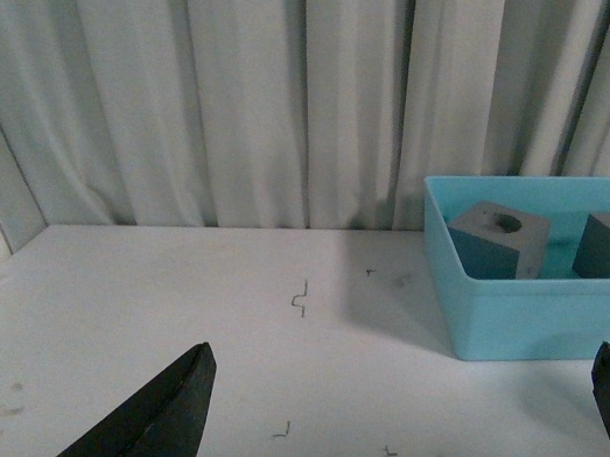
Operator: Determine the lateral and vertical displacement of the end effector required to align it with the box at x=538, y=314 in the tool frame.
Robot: right by 0.161 meters; down by 0.192 meters
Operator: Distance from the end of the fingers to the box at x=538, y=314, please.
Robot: 0.361 meters
